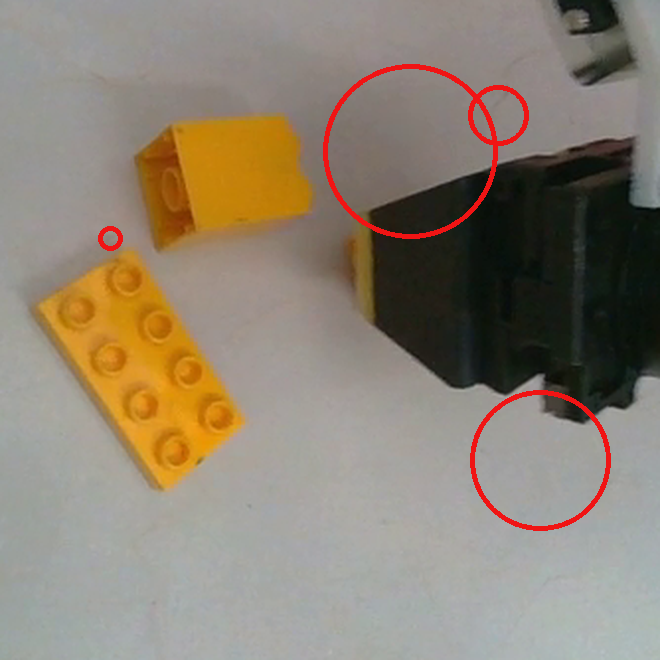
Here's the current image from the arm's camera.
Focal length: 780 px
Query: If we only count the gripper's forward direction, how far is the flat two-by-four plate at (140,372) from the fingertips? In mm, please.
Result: 112
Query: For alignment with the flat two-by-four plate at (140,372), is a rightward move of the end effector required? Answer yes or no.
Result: no
